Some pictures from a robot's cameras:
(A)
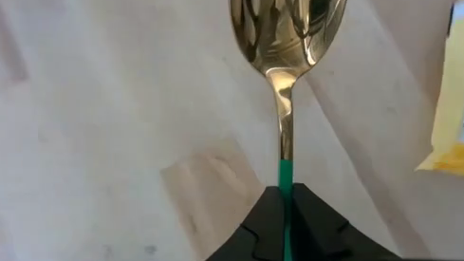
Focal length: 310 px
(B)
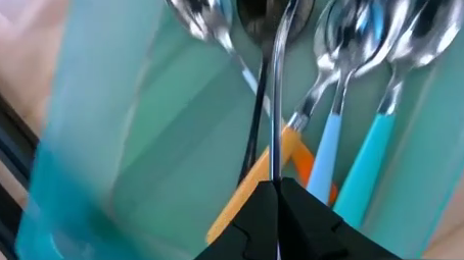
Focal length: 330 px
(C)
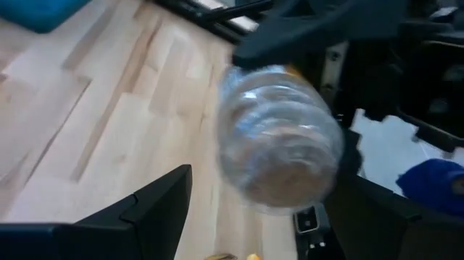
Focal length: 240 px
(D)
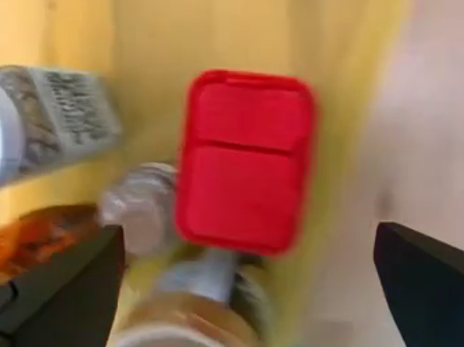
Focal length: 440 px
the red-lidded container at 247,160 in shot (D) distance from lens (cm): 15.7
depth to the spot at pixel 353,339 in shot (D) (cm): 25.0
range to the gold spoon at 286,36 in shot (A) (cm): 10.3
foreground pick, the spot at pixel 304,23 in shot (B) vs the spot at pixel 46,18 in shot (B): spot at pixel 304,23 in shot (B)
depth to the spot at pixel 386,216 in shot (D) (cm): 23.5
